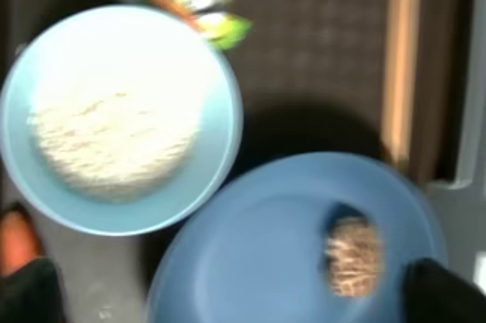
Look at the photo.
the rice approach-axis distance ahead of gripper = 18.1 cm
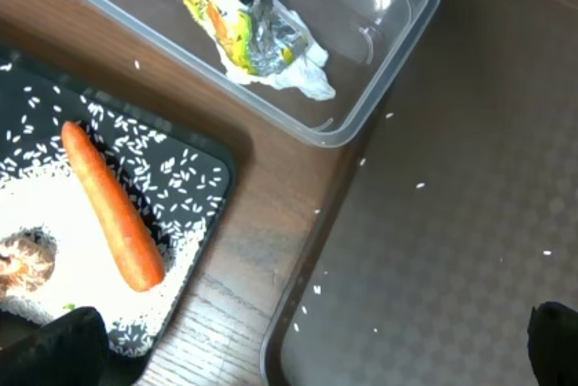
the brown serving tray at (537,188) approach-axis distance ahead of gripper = 25.1 cm
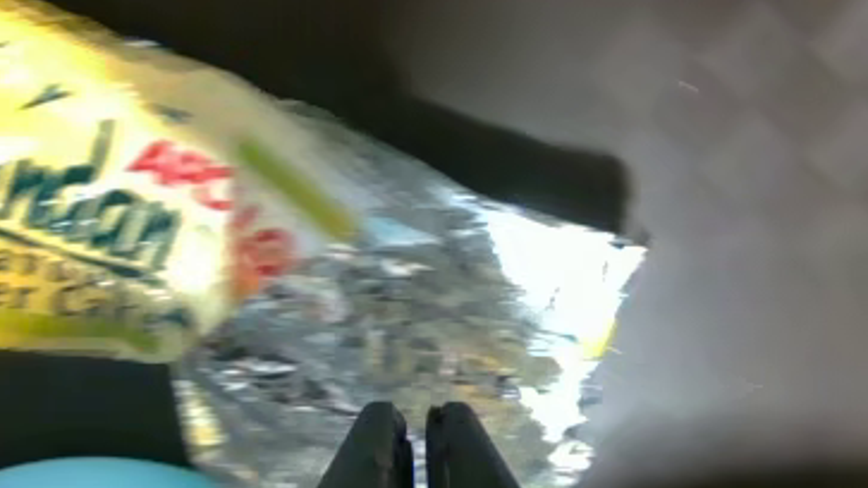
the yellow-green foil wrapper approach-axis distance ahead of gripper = 2.1 cm
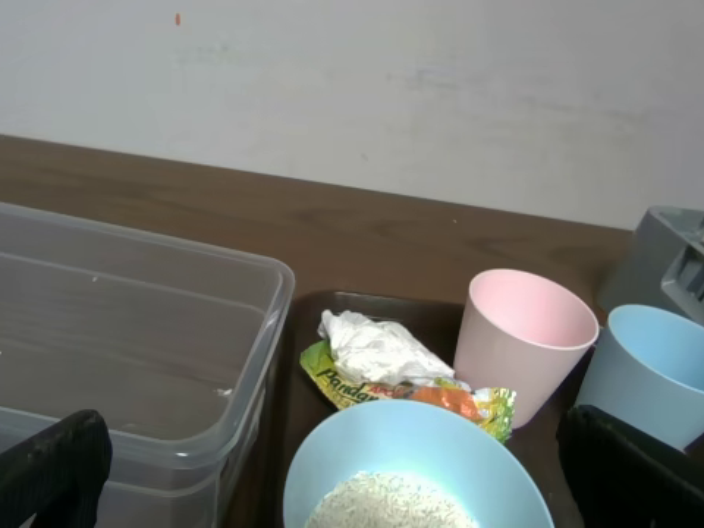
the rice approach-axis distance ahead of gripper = 9.3 cm
